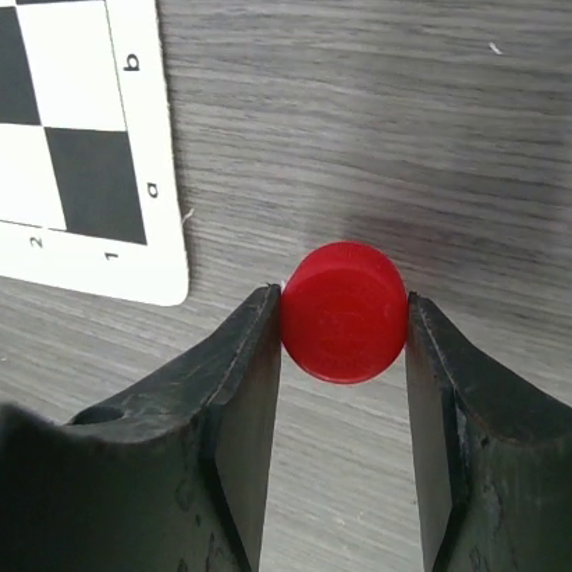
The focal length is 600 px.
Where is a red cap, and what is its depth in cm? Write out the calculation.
Position in the image: (345, 306)
Edges: (343, 242), (343, 383)
Apparent size = 383 − 242 = 141 px
Actual size ≈ 3.3 cm
Distance = focal length × actual size ÷ apparent size = 600 × 3.3 ÷ 141 = 14.0 cm
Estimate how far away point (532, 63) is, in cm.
12.9
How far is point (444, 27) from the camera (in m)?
0.134
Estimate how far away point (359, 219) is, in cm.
15.9
